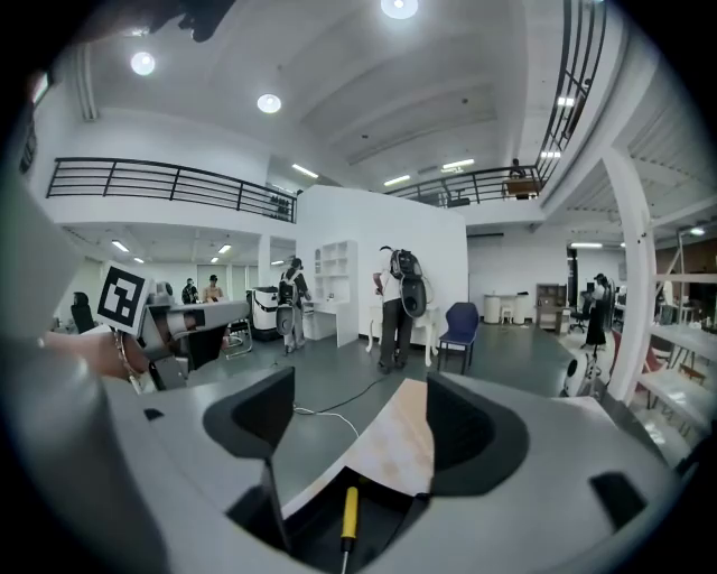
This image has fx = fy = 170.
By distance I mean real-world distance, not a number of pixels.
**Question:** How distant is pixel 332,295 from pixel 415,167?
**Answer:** 6.63 m

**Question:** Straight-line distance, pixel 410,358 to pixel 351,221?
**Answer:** 2.70 m

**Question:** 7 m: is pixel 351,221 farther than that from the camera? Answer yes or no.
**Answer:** no

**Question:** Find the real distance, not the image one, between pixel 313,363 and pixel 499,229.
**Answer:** 5.41 m

